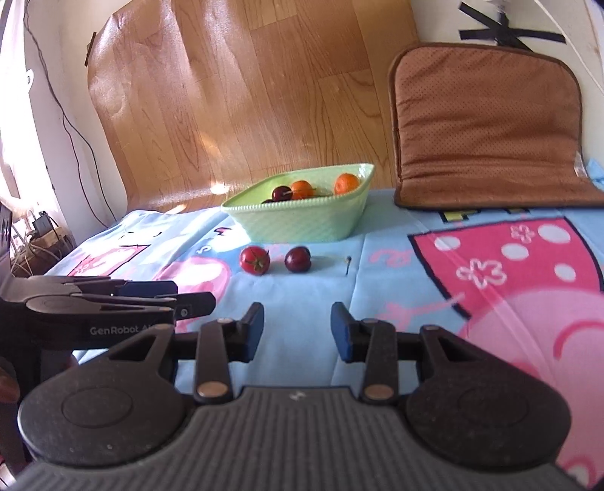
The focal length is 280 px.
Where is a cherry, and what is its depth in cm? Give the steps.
Location: (298, 259)
Endpoints: (296, 246), (299, 273)
Span in the image = √((299 - 296)² + (273 - 246)²) = 27 px
True span ≈ 2.4 cm
Depth = focal length · true span / span in the image = 280 · 2.4 / 27 = 24.9 cm
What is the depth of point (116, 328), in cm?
11.3
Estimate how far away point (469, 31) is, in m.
0.29
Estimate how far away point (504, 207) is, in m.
0.27
